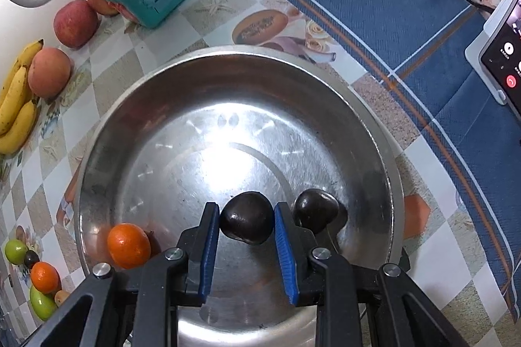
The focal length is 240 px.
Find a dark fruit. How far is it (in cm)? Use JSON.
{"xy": [246, 223], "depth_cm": 11.3}
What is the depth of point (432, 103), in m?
0.14
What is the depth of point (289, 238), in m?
0.09
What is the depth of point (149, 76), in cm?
16.8
